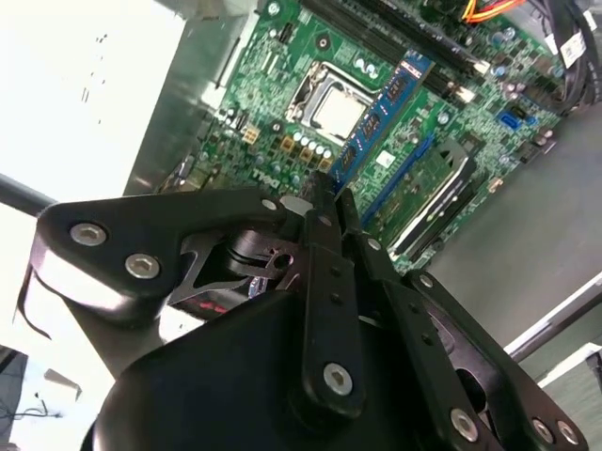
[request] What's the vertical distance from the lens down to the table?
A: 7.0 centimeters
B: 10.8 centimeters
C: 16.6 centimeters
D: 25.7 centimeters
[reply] C
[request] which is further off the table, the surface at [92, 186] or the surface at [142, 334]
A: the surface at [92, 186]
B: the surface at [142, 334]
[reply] B
